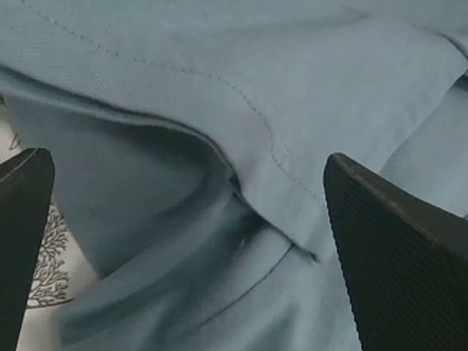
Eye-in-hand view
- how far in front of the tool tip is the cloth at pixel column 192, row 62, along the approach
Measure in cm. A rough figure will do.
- 3 centimeters
